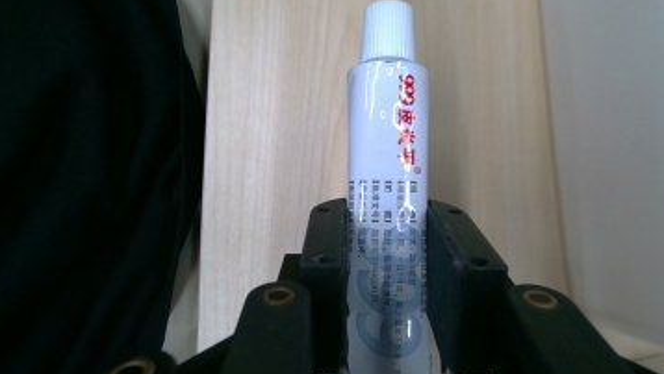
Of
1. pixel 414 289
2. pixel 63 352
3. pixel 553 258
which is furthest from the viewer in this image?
pixel 63 352

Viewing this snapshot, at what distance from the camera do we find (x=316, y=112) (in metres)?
0.199

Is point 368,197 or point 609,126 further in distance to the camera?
point 609,126

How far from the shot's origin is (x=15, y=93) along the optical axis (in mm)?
211

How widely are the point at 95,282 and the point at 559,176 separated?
10.16 inches

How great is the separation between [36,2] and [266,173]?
165mm

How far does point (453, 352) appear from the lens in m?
0.067

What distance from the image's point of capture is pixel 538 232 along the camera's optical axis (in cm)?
18.1

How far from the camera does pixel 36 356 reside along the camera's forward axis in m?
0.233

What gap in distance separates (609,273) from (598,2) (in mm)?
130

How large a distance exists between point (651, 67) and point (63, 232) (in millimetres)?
309

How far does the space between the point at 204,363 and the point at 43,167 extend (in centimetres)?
20.6

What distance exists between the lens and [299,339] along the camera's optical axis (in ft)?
0.182

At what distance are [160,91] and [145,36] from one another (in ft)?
0.128

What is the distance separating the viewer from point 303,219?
7.47 inches

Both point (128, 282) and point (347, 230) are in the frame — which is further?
point (128, 282)

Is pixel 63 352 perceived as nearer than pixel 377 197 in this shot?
No

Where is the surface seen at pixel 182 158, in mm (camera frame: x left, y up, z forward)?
(93, 18, 255)

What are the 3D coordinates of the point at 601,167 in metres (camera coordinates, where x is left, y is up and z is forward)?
(-0.124, 0.009, 0.181)

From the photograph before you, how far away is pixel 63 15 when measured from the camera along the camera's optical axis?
0.769 feet

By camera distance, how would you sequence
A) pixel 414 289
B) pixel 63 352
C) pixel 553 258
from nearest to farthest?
pixel 414 289 < pixel 553 258 < pixel 63 352

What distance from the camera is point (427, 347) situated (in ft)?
0.258

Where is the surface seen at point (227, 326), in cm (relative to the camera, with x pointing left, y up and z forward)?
(4.8, -6.4, 18.3)
